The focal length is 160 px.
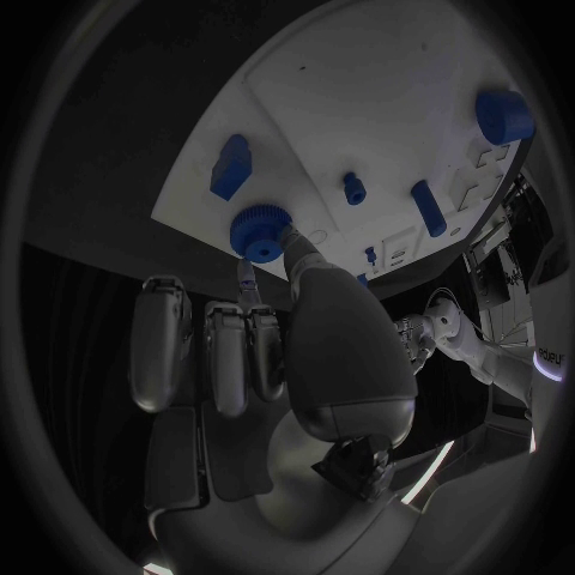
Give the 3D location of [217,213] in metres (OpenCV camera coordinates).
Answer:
(-0.054, -0.048, 0.121)

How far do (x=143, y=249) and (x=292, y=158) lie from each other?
17.1 centimetres

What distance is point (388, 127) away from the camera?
61 millimetres

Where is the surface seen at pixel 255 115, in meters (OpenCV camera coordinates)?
(-0.014, -0.072, 0.065)

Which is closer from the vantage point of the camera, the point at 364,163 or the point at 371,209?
the point at 364,163

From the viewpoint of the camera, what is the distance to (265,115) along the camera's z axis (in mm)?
66

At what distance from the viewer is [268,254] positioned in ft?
0.484

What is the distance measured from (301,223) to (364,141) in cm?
8.7

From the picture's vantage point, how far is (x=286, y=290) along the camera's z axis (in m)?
0.323

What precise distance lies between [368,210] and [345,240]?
0.040 meters

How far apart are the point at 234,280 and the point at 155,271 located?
11.9 cm

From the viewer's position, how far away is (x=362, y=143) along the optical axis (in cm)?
7.2

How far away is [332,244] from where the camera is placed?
0.196 m

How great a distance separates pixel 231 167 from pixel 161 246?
13.3 cm

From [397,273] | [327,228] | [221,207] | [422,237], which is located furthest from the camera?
[397,273]

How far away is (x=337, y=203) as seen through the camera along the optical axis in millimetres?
113

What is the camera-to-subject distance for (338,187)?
10.0 centimetres

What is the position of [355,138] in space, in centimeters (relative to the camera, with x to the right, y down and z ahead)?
(4.0, -6.6, 6.9)

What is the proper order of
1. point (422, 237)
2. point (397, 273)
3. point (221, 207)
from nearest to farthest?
point (221, 207), point (422, 237), point (397, 273)

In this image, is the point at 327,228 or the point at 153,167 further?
the point at 327,228

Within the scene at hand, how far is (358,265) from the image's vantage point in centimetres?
26.8

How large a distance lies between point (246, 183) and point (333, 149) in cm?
6.1
